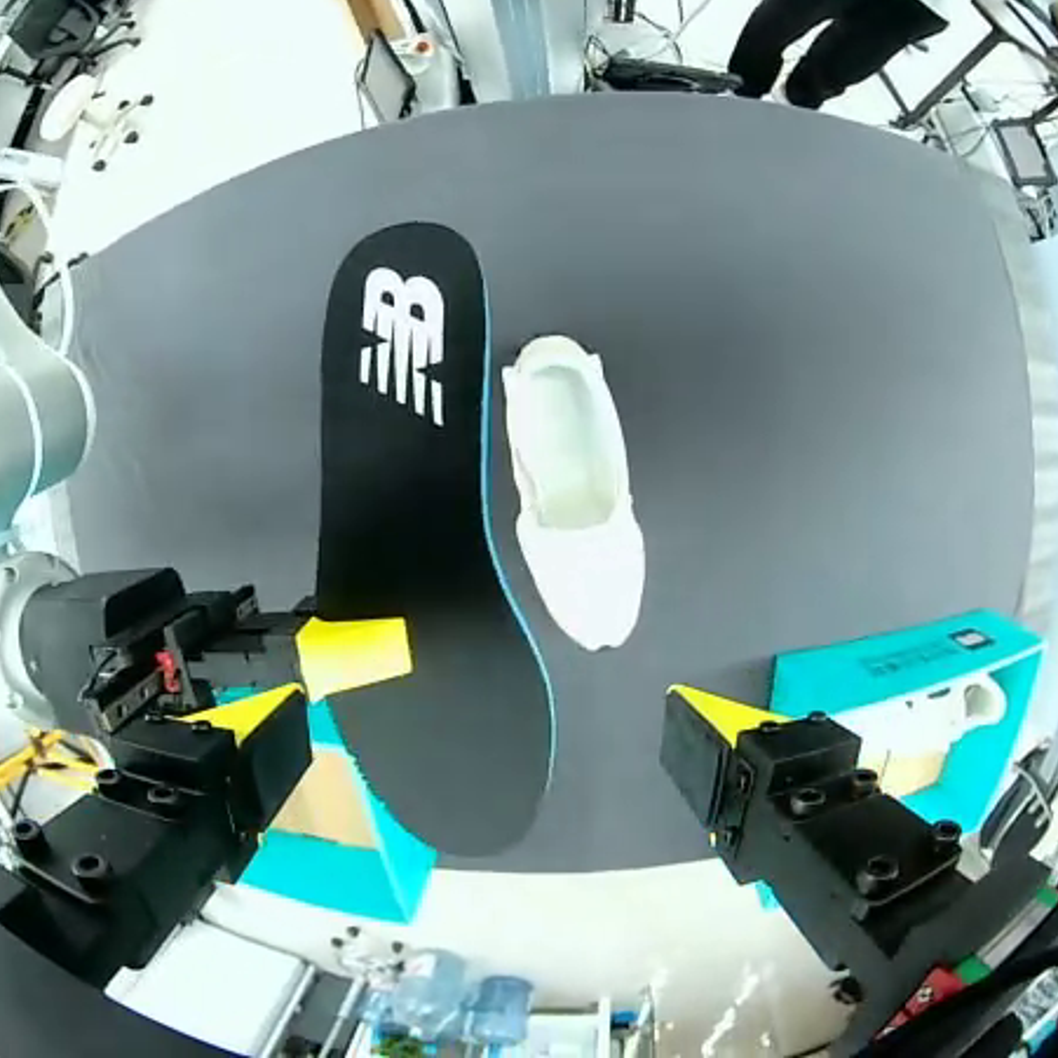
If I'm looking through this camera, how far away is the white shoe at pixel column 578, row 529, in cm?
~32.1 centimeters.

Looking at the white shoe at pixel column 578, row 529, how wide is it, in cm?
~8.1 centimeters.

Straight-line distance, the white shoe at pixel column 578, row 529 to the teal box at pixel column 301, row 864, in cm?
~63.1 centimeters.

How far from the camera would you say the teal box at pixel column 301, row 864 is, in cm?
~53.6 centimeters.

